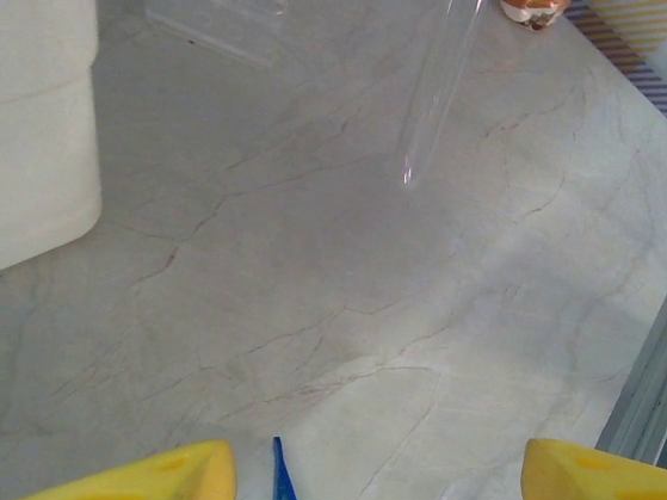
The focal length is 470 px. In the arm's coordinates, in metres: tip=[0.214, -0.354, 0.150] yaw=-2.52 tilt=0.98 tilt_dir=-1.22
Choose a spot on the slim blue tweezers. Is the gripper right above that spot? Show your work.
Slim blue tweezers: pixel (280, 483)
Going straight down, the gripper lands at: (265, 498)
Gap right in the picture ≈ 0.005 m
Gap up in the picture ≈ 0.006 m
Picture right, in the arm's axes = (cos(yaw), sin(yaw)) = (cos(-2.52), sin(-2.52)) = (-0.813, -0.582)
Picture up, in the arm's axes = (-sin(yaw), cos(yaw)) = (0.582, -0.813)
Move = gap right · picture right + gap up · picture up = 0.005 · (-0.813, -0.582) + 0.006 · (0.582, -0.813) = (-0.001, -0.008) m
Target = tip + move = (0.214, -0.354) + (-0.001, -0.008) = (0.213, -0.362) m
Length of the move = √((-0.001)² + (-0.008)²) = 0.008 m
Lined up (within 0.02 m)? 0.008 < 0.02, so yes
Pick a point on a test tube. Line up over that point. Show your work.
Test tube: pixel (432, 96)
Going straight down, the gripper lands at: (265, 498)
Gap right in the picture ≈ 0.091 m
Gap up in the picture ≈ 0.267 m
Picture right, in the arm's axes = (cos(yaw), sin(yaw)) = (cos(-2.52), sin(-2.52)) = (-0.813, -0.582)
Picture up, in the arm's axes = (-sin(yaw), cos(yaw)) = (0.582, -0.813)
Move = gap right · picture right + gap up · picture up = 0.091 · (-0.813, -0.582) + 0.267 · (0.582, -0.813) = (0.081, -0.270) m
Target = tip + move = (0.214, -0.354) + (0.081, -0.270) = (0.295, -0.624) m
Length of the move = √(0.081² + (-0.270)²) = 0.282 m
Lined up already (within 0.02 m)? 0.282 ≥ 0.02, so no
